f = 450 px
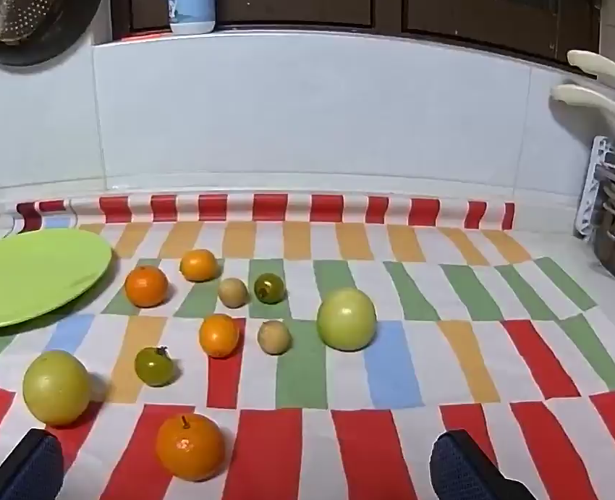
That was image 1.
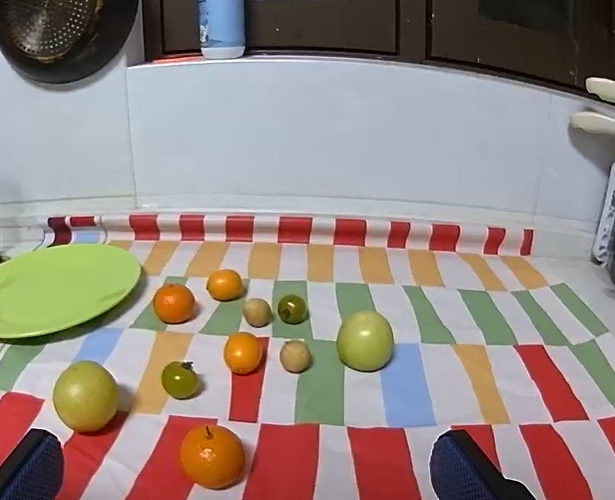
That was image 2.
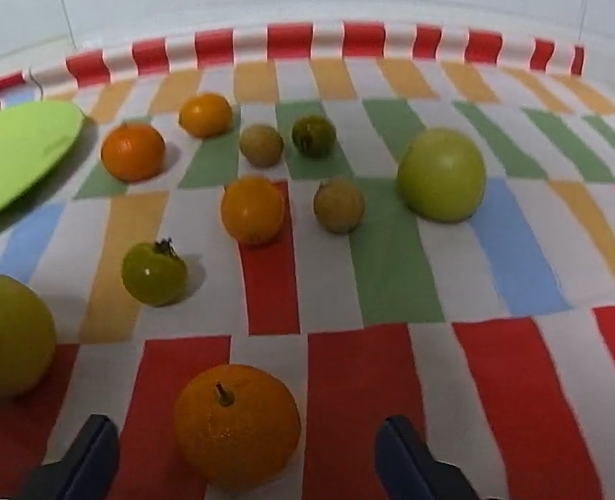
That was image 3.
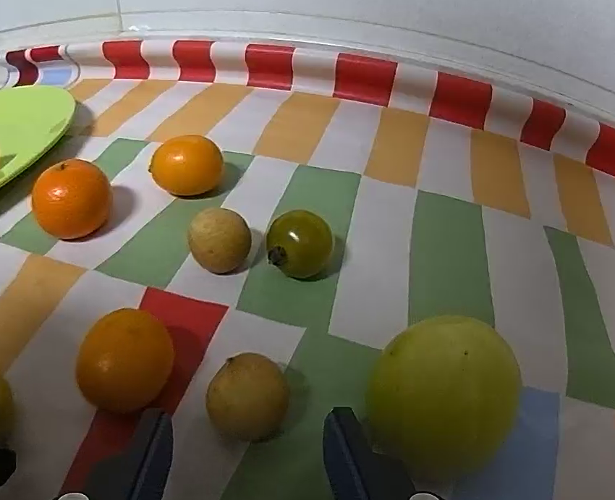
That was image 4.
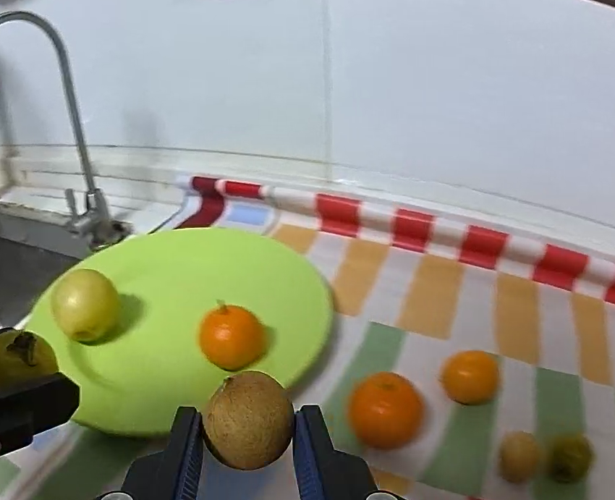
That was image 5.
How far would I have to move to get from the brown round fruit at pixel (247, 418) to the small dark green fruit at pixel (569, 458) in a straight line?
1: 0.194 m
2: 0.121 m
1
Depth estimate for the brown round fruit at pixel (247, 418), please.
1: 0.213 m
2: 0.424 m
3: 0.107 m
3
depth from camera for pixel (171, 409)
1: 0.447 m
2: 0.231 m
2
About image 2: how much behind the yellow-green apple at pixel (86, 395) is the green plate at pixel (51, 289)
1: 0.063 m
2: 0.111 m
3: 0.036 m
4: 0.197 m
4
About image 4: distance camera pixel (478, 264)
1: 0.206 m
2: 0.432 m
1
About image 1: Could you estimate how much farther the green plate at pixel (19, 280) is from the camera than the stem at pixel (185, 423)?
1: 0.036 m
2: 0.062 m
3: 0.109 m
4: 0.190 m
4
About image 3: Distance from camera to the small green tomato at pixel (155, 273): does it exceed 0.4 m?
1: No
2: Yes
1
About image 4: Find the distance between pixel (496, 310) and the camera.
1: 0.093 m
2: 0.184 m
2
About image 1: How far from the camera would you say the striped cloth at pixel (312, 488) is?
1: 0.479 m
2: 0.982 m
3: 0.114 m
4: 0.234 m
4
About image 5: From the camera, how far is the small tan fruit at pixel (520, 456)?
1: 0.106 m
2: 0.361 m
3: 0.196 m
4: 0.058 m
3
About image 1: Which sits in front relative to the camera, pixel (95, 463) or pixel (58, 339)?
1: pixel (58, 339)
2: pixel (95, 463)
2
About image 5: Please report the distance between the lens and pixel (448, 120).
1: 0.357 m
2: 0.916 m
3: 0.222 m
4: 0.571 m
1
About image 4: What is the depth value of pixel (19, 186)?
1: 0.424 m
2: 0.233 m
2
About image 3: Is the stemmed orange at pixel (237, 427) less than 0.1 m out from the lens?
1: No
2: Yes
1
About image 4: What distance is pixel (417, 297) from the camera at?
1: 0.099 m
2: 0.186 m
2
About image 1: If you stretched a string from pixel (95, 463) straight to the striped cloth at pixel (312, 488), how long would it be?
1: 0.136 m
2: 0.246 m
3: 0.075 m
1
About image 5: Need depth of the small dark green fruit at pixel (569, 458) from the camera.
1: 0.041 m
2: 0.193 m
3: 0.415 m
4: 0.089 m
2
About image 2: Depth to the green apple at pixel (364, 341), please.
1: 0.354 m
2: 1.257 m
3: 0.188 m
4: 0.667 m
1
